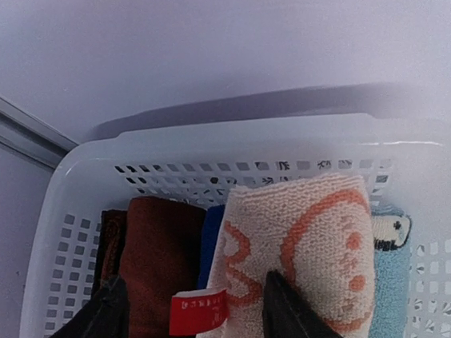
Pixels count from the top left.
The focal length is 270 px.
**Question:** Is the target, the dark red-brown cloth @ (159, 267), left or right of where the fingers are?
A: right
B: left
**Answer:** B: left

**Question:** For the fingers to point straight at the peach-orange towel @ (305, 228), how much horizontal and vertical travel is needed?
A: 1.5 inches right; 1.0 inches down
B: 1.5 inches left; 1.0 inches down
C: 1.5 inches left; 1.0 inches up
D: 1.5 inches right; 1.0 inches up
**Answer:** D: 1.5 inches right; 1.0 inches up

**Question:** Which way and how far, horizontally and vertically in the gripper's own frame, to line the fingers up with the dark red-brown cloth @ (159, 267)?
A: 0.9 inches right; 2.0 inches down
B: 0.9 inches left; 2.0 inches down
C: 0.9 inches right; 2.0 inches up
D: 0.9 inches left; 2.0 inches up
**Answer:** B: 0.9 inches left; 2.0 inches down

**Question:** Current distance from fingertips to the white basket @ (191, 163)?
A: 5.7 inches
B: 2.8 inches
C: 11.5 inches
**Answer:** B: 2.8 inches

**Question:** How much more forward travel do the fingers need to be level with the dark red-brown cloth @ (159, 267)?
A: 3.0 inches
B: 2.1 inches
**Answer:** B: 2.1 inches

